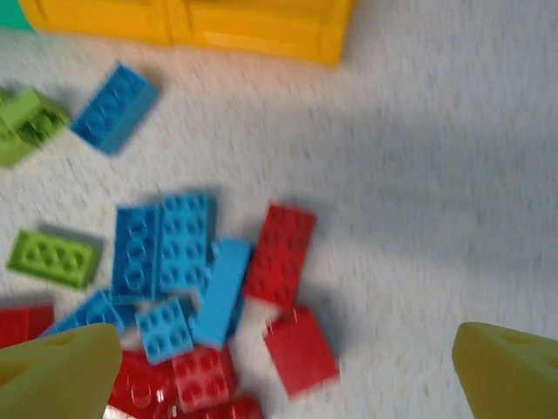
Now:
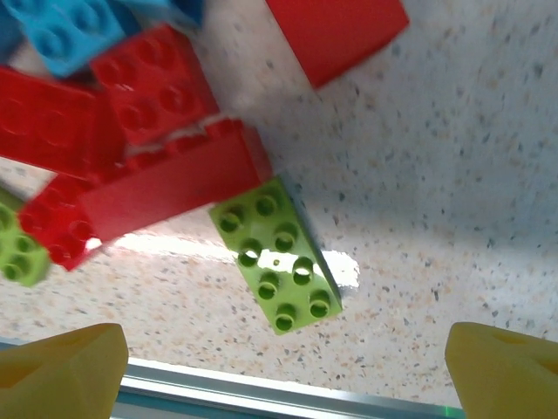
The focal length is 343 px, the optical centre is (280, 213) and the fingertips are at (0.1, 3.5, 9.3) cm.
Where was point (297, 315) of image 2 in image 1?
out of view
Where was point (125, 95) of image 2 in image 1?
[187, 382]
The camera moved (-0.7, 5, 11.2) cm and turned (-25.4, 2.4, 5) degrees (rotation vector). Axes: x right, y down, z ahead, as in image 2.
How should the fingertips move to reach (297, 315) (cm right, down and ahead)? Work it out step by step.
Match in image 1: out of view, so can't triangulate
Depth ≈ 14.5 cm
Right of the camera = (x − centre x) × depth ÷ focal length = (297 − 280) × 14.5 ÷ 343 = 0.7 cm
Down from the camera = (y − centre y) × depth ÷ focal length = (315 − 213) × 14.5 ÷ 343 = 4.3 cm
Offset = (right, down, depth) − fingertips = (0.7, 4.3, 14.5) − (0.1, 3.5, 9.3) = (0.6, 0.8, 5.2) cm
Between the fingers? no
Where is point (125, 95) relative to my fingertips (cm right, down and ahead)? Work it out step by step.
Match in image 1: (187, 382)
Lens distortion: small
With the camera's turn undone = (187, 382) rotated by (25.4, -2.4, -5) degrees = (190, 226)
Shift in y = 226 − 95 = 131 px
Pixels from centre = 226 − 213 = 13 px
Depth = (focal length × move down − pixels from centre × move ahead) ÷ shift = (343 × 5 − 13 × 11.2) ÷ 131 = (1715 − 145.6) ÷ 131 = 1569.4 ÷ 131 = 12.0 cm
Right of the camera = (x − centre x) × depth ÷ focal length = (125 − 280) × 12.0 ÷ 343 = -5.4 cm
Down from the camera = (y − centre y) × depth ÷ focal length = (95 − 213) × 12.0 ÷ 343 = -4.1 cm
Offset = (right, down, depth) − fingertips = (-5.4, -4.1, 12.0) − (0.1, 3.5, 9.3) = (-5.5, -7.6, 2.7) cm
Between the fingers? no
